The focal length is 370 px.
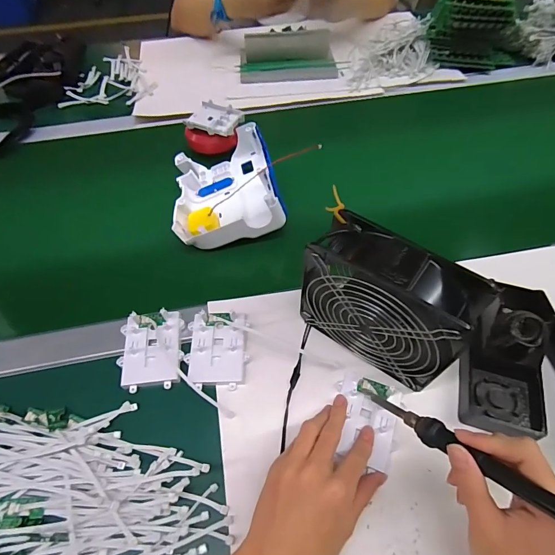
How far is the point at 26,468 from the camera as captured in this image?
1.107 ft

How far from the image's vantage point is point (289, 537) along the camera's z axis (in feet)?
0.892

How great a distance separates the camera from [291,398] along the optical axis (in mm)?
386

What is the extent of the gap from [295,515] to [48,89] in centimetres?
83.2

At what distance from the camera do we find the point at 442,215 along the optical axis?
1.140 m

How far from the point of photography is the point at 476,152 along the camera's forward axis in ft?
3.365

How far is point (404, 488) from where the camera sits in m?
0.339

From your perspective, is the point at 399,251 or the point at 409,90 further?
the point at 409,90

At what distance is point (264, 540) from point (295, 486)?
4.4 centimetres

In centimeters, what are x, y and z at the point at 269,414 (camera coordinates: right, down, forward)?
(-0.9, 13.9, 37.6)

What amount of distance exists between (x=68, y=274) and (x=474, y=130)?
3.675 ft

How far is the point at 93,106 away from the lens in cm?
69.9

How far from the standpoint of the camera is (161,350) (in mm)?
410

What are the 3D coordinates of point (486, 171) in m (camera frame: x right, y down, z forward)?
(0.591, -0.298, 1.044)

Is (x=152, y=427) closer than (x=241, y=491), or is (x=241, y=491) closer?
(x=241, y=491)

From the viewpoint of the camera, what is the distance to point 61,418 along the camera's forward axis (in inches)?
14.47

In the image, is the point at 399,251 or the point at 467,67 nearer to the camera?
the point at 399,251

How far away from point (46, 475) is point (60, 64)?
0.711 metres

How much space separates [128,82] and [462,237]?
1.005m

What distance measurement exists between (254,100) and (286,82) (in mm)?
84

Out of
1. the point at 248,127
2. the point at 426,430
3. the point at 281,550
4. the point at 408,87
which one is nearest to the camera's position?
the point at 281,550

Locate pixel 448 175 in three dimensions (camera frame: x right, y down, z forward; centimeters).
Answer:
(50.0, -29.7, 108.0)

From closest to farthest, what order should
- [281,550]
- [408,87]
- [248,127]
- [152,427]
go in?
[281,550] → [152,427] → [248,127] → [408,87]
